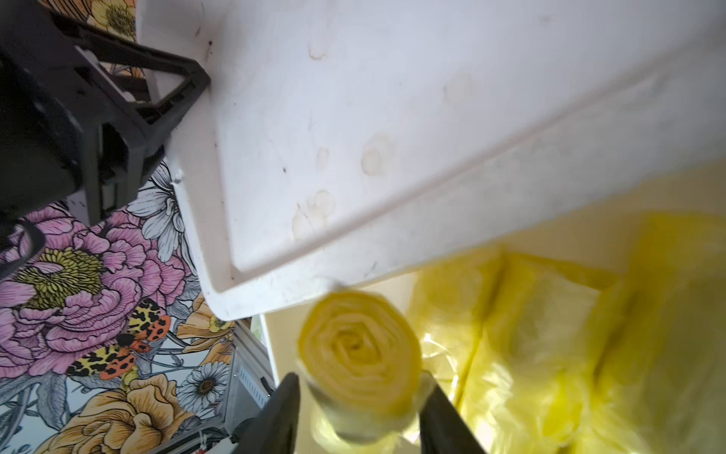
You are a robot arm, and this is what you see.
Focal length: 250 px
Would you say the point at (x=163, y=119) sits under 37 centimeters away from the camera?
A. Yes
B. No
=> A
Say how far the point at (x=159, y=297) is from the point at (x=58, y=425).
A. 38.2 centimeters
B. 58.3 centimeters
C. 25.0 centimeters
=> C
Range to the point at (x=619, y=427)?
A. 4.9 centimeters
B. 8.4 centimeters
=> B
What's the camera's distance to the point at (x=58, y=425)?
A. 26.1 centimeters
B. 45.7 centimeters
=> B
Check which of the point at (x=426, y=136) and the point at (x=539, y=418) is farther from the camera.
A. the point at (x=539, y=418)
B. the point at (x=426, y=136)
=> A
Determine whether the point at (x=368, y=201) is positioned farther from the camera than the point at (x=159, y=297).
A. No
B. Yes
=> A
